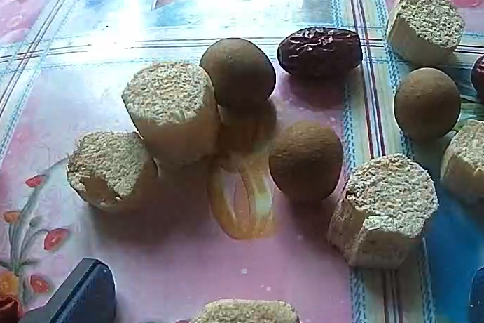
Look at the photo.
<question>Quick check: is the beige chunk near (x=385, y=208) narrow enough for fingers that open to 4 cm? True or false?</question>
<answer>True</answer>
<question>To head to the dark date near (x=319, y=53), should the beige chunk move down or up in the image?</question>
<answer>Up</answer>
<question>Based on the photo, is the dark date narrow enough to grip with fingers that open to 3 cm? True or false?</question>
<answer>True</answer>
